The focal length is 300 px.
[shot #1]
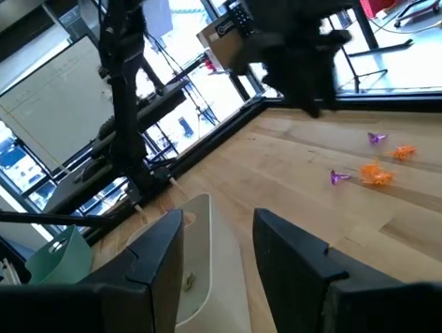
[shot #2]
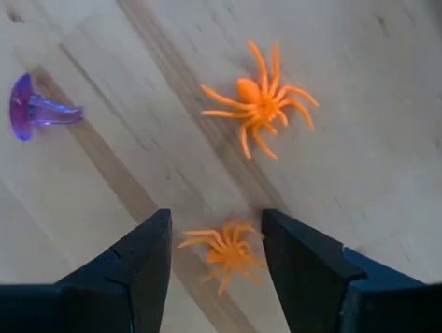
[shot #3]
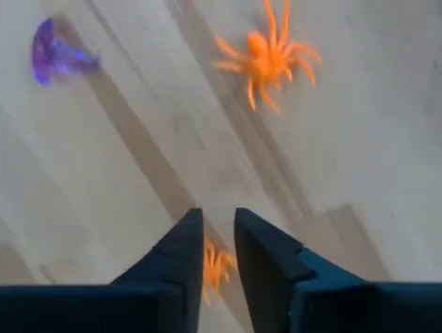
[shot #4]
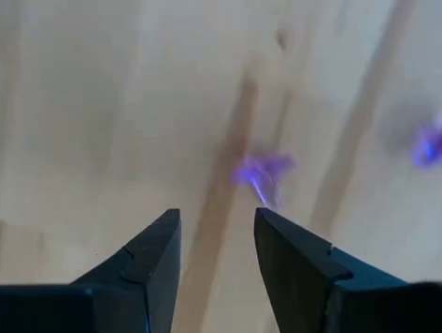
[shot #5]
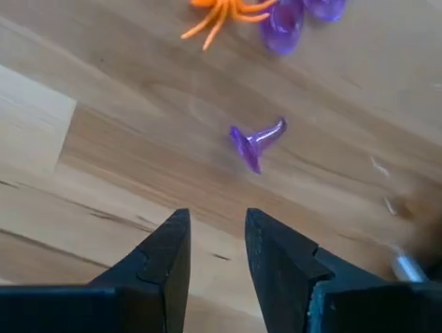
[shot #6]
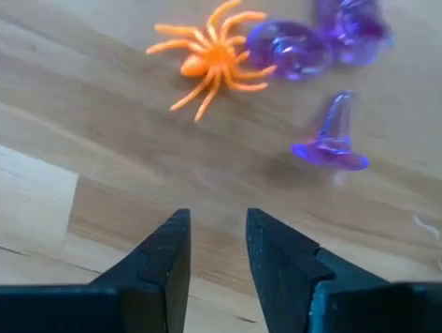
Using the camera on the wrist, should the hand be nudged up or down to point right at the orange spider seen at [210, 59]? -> Up
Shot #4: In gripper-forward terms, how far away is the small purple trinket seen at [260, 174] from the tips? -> 2.0 centimetres
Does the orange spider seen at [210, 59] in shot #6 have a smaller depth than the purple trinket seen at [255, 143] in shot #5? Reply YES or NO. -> YES
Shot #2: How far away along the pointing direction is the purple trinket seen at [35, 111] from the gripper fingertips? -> 1.8 centimetres
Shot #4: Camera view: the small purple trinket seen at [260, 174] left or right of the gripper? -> Right
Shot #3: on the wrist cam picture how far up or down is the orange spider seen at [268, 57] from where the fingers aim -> Up by 5.5 centimetres
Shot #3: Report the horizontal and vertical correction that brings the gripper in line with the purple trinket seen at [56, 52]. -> Left by 6.6 centimetres; up by 5.7 centimetres
